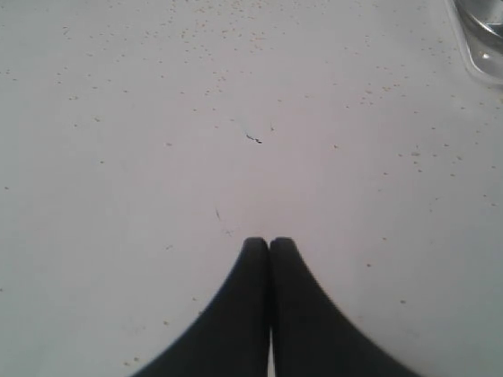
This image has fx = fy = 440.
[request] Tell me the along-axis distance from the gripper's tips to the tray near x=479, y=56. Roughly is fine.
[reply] 27 cm
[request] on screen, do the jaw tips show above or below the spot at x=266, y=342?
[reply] Above
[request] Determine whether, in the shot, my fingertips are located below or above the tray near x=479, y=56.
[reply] Below
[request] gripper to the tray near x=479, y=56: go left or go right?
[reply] Right
